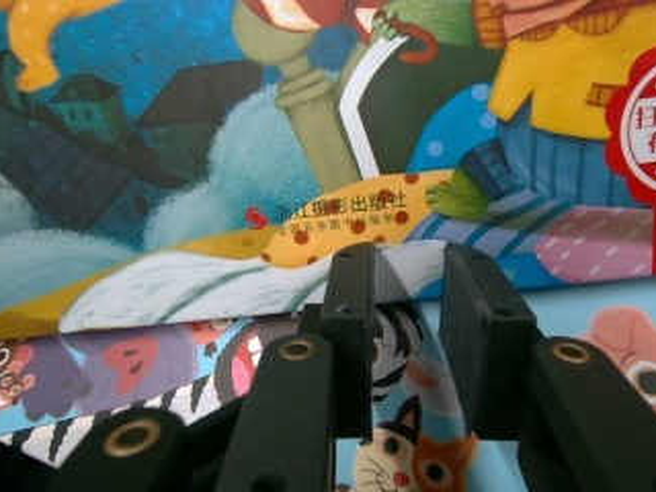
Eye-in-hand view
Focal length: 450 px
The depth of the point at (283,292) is 101 mm.
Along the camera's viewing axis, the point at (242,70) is 92 mm out.
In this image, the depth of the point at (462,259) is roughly 85 mm.
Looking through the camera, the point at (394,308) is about 100 mm away.
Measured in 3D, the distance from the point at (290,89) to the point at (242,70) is 10 mm.
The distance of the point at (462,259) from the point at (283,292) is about 40 mm.
